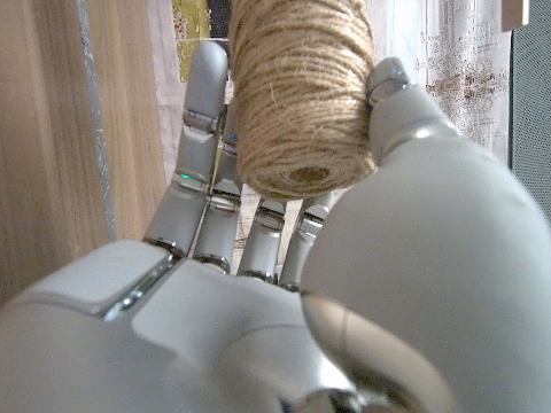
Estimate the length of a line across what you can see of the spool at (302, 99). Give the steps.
True span: about 5.1 cm
Edges: (234, 100), (367, 99)
Apparent span = sqrt((367 - 234)^2 + (100 - 99)^2) = 133 px
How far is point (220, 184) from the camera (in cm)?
11.4
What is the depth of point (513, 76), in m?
1.23
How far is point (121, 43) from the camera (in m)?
0.34
